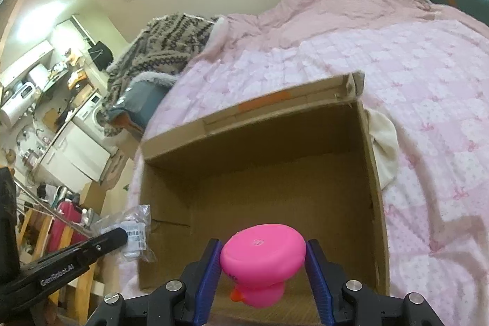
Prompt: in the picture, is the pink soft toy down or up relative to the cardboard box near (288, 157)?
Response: down

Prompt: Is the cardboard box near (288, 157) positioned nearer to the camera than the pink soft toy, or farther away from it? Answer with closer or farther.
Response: farther

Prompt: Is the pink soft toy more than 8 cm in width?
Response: No.

